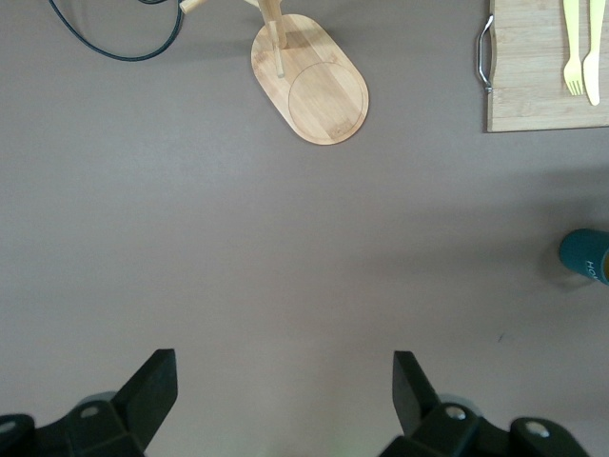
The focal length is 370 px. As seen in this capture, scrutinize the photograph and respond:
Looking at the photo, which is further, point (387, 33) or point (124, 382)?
point (124, 382)

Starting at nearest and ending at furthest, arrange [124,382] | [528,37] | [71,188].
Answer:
[528,37] → [71,188] → [124,382]

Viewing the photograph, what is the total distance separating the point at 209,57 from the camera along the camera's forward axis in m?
0.59

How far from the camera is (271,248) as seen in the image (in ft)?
2.09

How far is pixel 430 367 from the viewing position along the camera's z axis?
0.67 m

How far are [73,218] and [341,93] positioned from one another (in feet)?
1.65

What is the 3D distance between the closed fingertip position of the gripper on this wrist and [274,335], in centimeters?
51.5

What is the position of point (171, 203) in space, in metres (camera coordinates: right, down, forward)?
(-0.232, -0.050, 0.628)

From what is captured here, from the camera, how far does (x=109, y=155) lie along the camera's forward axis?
2.026 feet

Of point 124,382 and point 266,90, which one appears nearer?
point 266,90

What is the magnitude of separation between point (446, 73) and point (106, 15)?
1.819 ft

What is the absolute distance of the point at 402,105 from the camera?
599mm

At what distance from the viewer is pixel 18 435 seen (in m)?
0.09

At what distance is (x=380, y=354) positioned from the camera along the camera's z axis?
66.5 cm

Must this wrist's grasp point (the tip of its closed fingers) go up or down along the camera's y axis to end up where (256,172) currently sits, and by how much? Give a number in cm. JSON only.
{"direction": "up", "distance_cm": 16.2}

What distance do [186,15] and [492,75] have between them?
494mm

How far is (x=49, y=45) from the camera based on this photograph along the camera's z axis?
0.59 m

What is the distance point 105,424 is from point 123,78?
63.4 centimetres

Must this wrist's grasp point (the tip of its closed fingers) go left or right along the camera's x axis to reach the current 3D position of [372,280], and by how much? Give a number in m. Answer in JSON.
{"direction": "right", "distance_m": 0.124}

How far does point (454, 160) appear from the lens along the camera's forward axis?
611 mm

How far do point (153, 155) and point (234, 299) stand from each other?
0.28 m

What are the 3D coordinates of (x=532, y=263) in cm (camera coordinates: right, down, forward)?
(39.1, 5.3, 63.6)

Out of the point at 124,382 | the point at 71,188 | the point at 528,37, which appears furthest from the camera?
the point at 124,382

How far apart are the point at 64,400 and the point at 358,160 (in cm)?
69.8

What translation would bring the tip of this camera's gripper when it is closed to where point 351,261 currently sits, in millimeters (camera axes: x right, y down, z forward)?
(86, -13, 475)

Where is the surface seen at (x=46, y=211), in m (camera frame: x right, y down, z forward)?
(-0.453, -0.036, 0.633)
